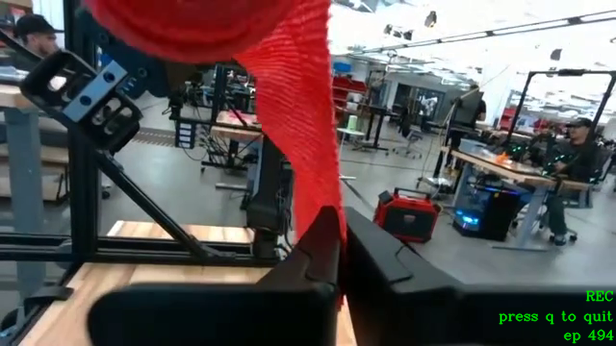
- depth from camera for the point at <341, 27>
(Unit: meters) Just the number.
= 4.93
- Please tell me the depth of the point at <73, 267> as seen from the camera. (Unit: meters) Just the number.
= 0.59
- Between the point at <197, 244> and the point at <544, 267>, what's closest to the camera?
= point at <197, 244>
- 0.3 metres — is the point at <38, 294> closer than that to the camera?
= No
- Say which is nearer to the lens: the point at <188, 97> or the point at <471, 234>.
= point at <188, 97>
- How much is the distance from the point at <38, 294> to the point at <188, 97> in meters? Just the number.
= 1.97
